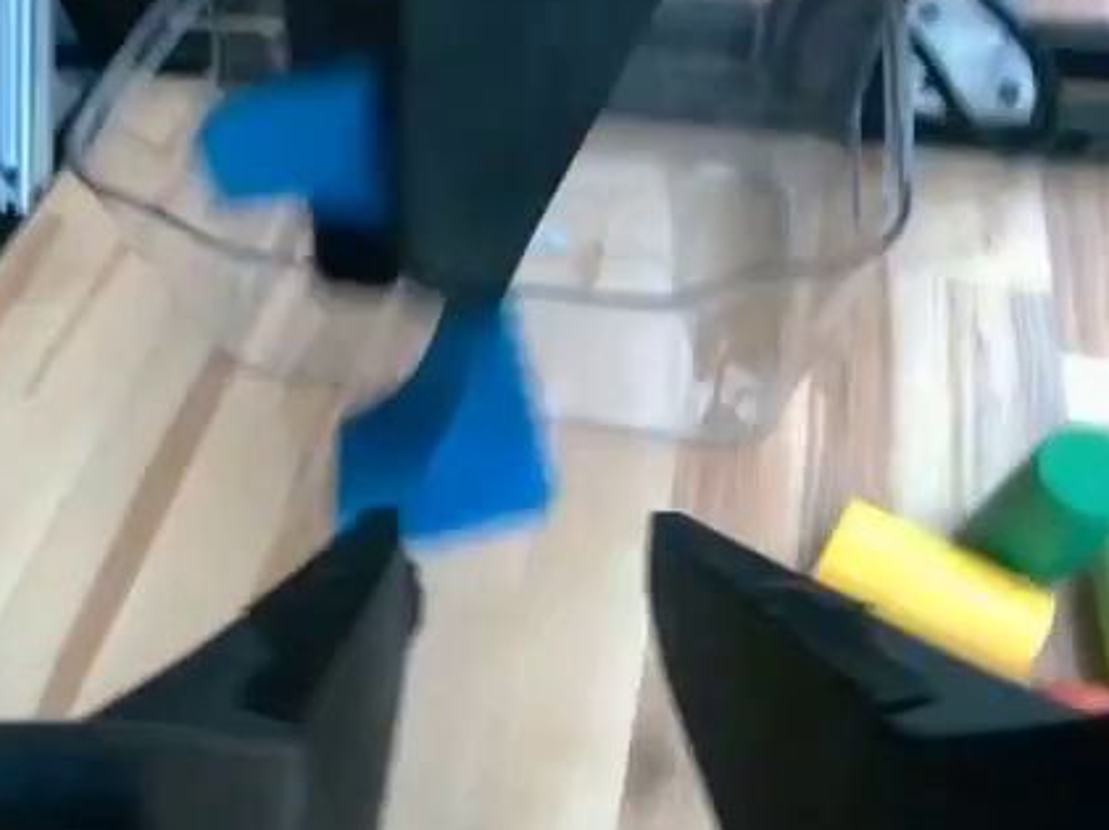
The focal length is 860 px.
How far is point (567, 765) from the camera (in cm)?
25.6
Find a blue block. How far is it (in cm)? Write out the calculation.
Location: (291, 133)
Opposite edges: (203, 161), (381, 141)
Apparent size = √((381 - 203)² + (161 - 141)²) = 179 px
True size ≈ 2.0 cm
Distance from the camera = focal length · true size / apparent size = 860 · 2.0 / 179 = 9.6 cm
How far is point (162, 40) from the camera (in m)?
0.310
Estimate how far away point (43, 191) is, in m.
0.425
